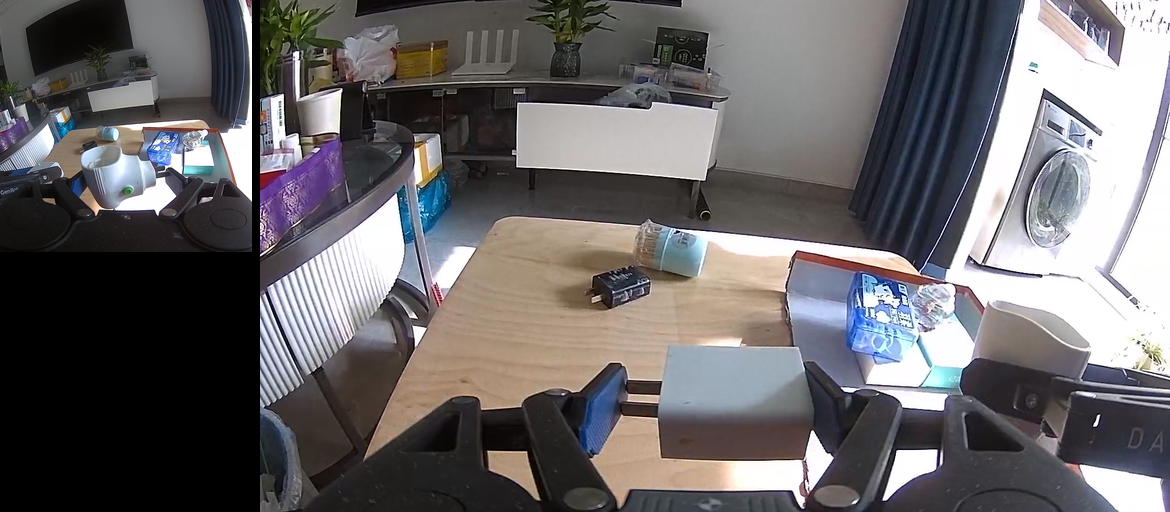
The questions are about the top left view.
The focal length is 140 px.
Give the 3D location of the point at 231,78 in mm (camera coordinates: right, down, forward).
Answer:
(875, -416, 927)

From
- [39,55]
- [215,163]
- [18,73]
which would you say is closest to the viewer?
[215,163]

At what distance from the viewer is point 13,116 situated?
25.89 inches

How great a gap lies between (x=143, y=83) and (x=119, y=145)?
2.783 feet

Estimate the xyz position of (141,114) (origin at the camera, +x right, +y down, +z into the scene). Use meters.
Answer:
(0.160, -0.124, 1.522)

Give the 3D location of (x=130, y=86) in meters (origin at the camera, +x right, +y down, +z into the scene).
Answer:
(0.043, -0.331, 1.185)

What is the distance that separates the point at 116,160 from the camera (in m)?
0.105

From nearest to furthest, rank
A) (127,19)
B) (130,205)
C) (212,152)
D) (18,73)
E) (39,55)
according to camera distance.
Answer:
1. (130,205)
2. (212,152)
3. (127,19)
4. (39,55)
5. (18,73)

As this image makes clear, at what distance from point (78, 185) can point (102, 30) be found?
160.4 cm

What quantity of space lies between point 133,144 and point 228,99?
1141mm

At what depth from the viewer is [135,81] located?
3.837 feet

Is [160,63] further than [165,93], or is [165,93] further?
[165,93]

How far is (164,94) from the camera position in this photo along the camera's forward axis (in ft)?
5.306

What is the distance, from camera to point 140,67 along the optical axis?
1.437 metres

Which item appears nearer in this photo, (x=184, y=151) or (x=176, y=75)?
(x=184, y=151)

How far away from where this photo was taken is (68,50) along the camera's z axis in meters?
1.409

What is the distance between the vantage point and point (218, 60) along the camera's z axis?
111.9 cm

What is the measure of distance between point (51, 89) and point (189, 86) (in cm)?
161.0

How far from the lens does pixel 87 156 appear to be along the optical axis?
0.110 metres

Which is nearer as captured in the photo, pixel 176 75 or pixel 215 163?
pixel 215 163

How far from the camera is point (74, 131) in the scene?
1.935ft

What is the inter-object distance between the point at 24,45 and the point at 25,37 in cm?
11.9

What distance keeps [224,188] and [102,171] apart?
0.083m
